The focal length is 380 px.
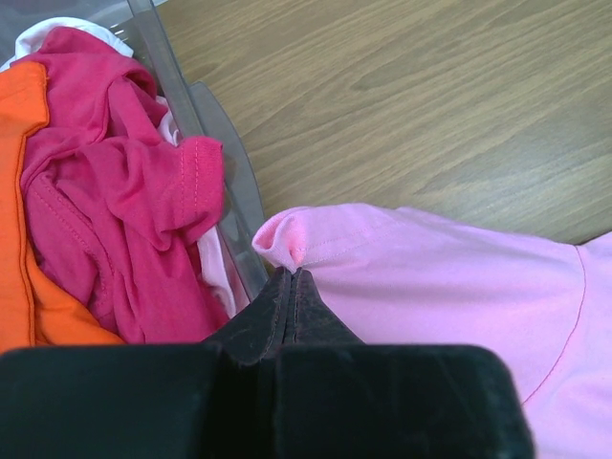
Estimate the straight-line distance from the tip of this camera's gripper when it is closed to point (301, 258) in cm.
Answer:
1.2

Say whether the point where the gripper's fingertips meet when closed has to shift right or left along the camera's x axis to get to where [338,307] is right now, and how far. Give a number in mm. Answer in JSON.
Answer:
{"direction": "right", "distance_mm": 21}

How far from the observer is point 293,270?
0.139m

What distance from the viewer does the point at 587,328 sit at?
230 mm

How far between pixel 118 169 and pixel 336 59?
0.180 metres

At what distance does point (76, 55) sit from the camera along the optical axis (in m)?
0.265

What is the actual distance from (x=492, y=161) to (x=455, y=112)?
0.045 meters

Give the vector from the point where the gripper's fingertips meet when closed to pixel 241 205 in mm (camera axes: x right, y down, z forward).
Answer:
(-28, -31, 40)

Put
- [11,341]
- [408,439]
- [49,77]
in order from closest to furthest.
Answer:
1. [408,439]
2. [11,341]
3. [49,77]

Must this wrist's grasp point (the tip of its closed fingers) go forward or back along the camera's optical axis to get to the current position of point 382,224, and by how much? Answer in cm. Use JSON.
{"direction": "forward", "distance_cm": 4.9}

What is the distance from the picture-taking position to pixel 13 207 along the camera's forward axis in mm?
210

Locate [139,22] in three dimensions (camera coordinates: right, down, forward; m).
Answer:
(-0.098, -0.123, 0.214)

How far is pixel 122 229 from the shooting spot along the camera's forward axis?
20.6cm

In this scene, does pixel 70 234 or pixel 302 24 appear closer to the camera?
pixel 70 234

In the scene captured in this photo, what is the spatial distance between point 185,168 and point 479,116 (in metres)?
0.215

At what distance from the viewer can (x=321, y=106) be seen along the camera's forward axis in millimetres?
285

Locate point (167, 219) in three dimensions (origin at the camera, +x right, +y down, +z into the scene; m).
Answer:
(-0.069, -0.008, 0.184)

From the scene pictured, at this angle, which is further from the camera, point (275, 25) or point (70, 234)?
point (275, 25)

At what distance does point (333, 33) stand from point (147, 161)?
7.18 inches

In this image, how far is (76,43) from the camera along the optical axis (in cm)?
27.2

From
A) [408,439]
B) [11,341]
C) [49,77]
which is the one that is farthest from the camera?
[49,77]

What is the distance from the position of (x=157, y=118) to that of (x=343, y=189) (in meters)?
0.137

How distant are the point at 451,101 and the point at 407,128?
0.126 ft

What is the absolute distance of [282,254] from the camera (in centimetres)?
14.7

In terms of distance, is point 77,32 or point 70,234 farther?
point 77,32

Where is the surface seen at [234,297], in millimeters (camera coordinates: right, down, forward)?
(-41, 35, 210)

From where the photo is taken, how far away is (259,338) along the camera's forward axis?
0.079m
